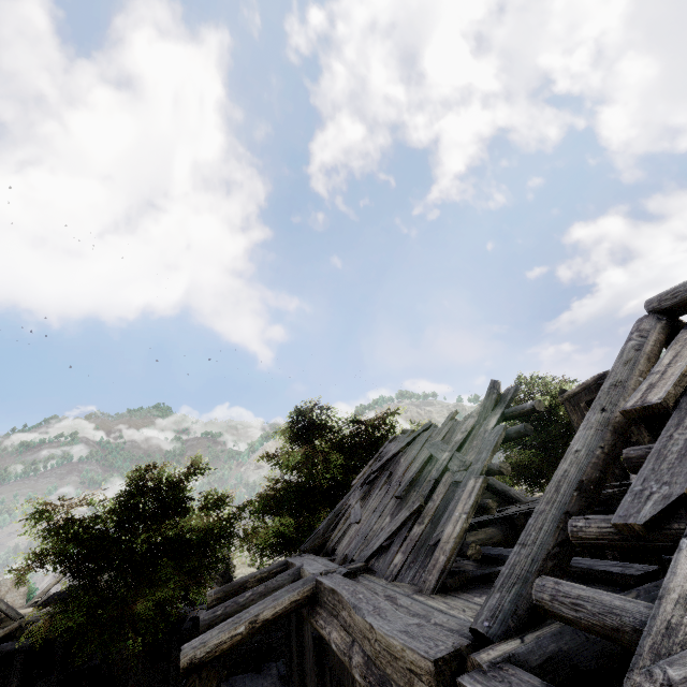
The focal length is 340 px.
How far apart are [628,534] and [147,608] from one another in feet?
52.8

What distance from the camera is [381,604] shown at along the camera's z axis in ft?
14.6

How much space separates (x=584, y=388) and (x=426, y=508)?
1546 cm

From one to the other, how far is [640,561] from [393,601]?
9.17 meters

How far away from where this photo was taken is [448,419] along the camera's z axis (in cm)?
947

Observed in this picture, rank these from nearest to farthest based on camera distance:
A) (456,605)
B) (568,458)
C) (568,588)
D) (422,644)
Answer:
1. (568,588)
2. (422,644)
3. (568,458)
4. (456,605)

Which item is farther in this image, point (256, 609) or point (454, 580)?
point (256, 609)

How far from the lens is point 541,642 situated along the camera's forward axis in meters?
2.62

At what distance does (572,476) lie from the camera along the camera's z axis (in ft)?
11.8

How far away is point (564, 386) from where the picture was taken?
1053 inches

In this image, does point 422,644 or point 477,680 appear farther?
point 422,644

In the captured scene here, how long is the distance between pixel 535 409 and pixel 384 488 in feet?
15.4

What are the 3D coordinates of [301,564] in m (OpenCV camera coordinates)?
(-1.06, 5.53, 8.62)

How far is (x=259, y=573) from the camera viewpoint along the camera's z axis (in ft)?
32.8

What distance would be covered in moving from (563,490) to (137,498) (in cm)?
1776

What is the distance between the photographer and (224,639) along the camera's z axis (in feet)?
18.9

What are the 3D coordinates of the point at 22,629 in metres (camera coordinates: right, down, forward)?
(-18.70, 16.64, 19.98)

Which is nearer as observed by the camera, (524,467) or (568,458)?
(568,458)

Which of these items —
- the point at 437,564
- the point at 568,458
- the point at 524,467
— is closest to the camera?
the point at 568,458

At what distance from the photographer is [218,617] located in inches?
299

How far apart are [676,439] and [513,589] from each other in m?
1.79

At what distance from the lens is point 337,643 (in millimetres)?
4918

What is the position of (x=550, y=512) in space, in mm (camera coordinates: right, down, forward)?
(2036, 1666, 3385)
